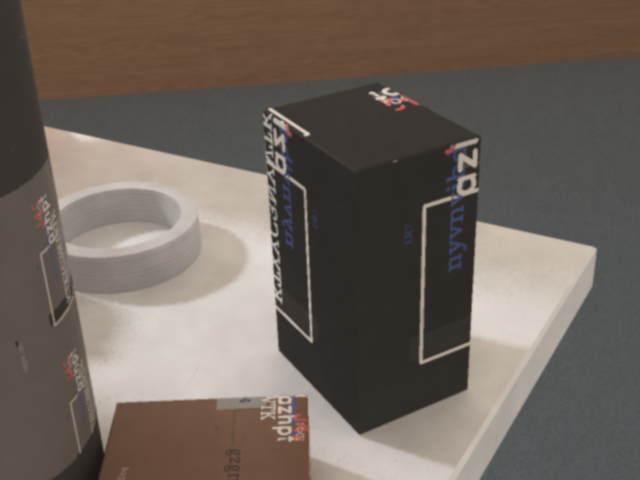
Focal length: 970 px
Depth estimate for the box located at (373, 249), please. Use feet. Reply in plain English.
In camera coordinates, the box located at (373, 249) has a depth of 1.3 ft.
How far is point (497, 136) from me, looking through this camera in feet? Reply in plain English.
Looking through the camera, point (497, 136) is about 9.6 ft away.
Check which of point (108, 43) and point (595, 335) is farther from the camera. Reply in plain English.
Of point (108, 43) and point (595, 335), the one with the larger depth is point (108, 43).
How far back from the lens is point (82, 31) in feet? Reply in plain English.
Measured from the camera, point (82, 31) is 10.6 ft away.
